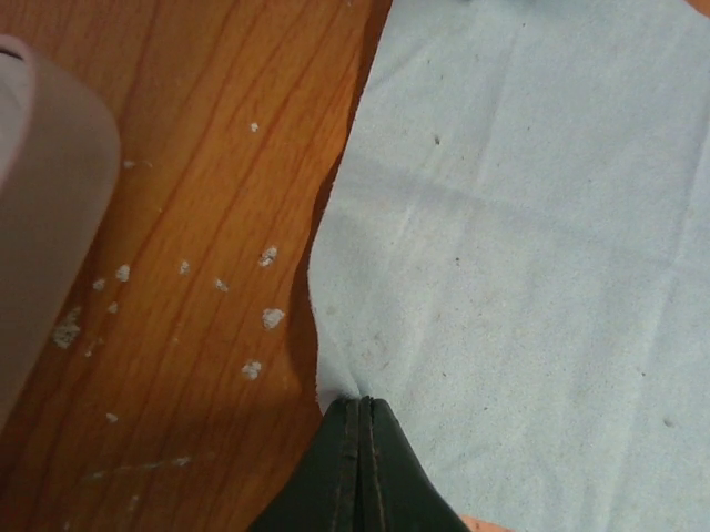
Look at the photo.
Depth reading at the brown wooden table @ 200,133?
0.097 m
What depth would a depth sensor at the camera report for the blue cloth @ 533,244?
0.104 m
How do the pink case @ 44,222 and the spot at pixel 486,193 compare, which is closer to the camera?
the pink case @ 44,222
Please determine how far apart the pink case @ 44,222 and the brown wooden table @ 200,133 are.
0.050 m
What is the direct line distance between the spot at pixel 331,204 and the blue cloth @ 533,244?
0.049 m
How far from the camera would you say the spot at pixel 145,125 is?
0.096 m
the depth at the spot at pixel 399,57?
0.103 m
